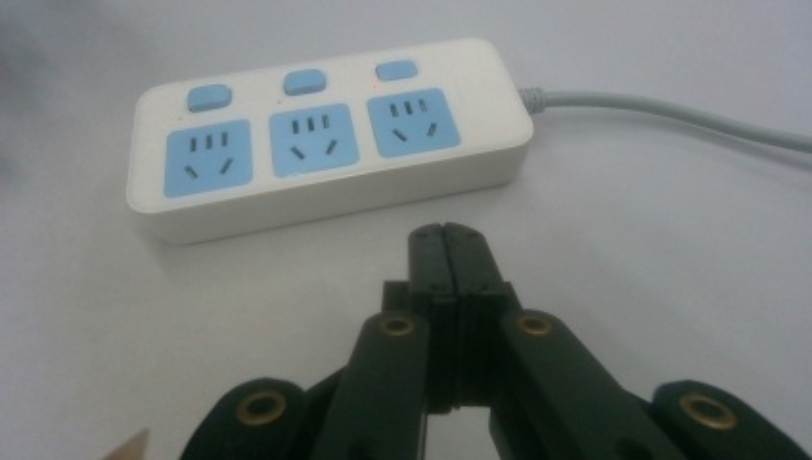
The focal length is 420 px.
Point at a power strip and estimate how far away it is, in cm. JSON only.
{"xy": [326, 135], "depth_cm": 17.2}
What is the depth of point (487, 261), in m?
0.094
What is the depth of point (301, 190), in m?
0.164
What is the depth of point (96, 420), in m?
0.148
